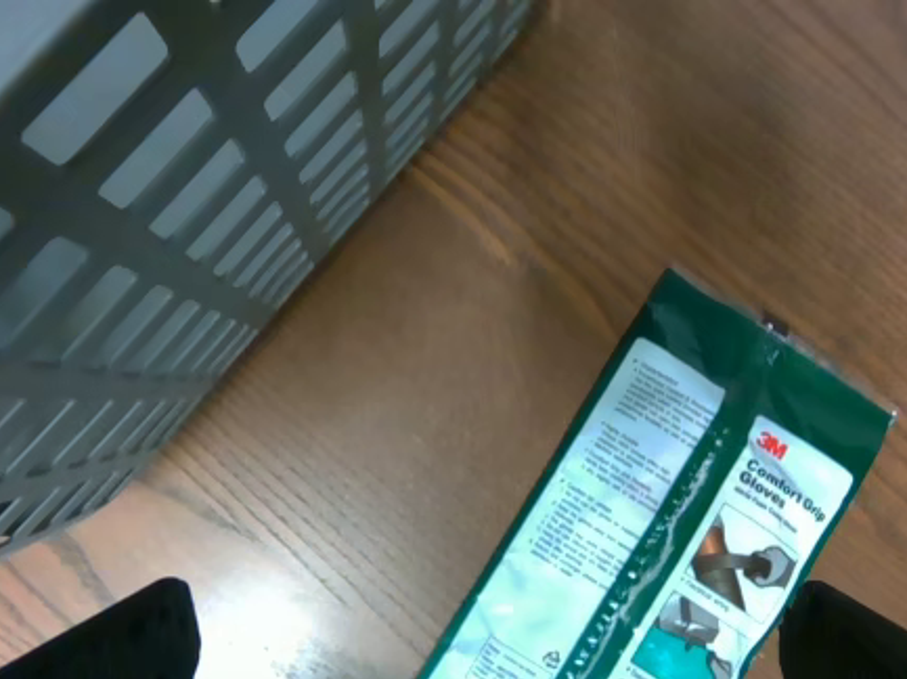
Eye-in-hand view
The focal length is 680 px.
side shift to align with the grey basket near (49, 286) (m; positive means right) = -0.081
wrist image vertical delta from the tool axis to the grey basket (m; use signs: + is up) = +0.032
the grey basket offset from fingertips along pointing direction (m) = 0.050
